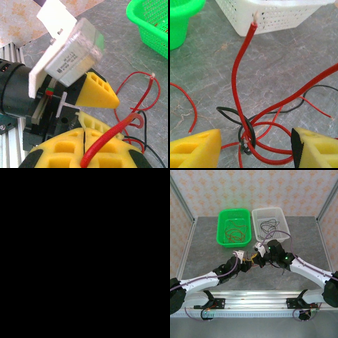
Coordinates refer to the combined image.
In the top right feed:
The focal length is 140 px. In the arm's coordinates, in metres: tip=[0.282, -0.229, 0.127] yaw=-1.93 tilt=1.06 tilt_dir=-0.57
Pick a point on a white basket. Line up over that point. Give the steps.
White basket: at (283, 17)
Where the gripper would land: (226, 153)
Gap right in the picture ~ 0.080 m
Gap up in the picture ~ 0.252 m
Picture right, in the arm's axes = (cos(yaw), sin(yaw)) = (cos(-1.93), sin(-1.93)) = (-0.352, -0.936)
Picture up, in the arm's axes = (-sin(yaw), cos(yaw)) = (0.936, -0.352)
Move = gap right * picture right + gap up * picture up = 0.080 * (-0.352, -0.936) + 0.252 * (0.936, -0.352) = (0.208, -0.164) m
Target = tip + move = (0.282, -0.229) + (0.208, -0.164) = (0.490, -0.393) m
Length of the move = sqrt(0.208**2 + (-0.164)**2) = 0.265 m
Lined up before moving (within 0.02 m)? 0.265 >= 0.02, so no
